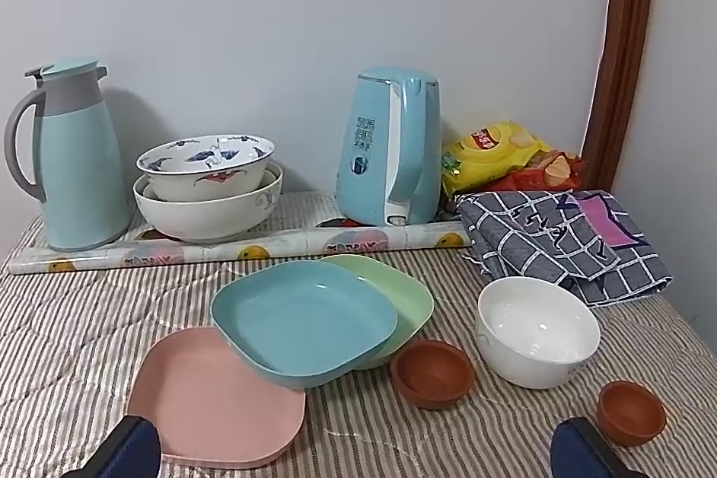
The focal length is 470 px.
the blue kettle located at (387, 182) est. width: 127 mm.
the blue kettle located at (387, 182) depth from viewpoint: 576 mm.
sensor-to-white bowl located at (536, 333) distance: 445 mm.
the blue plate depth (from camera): 420 mm.
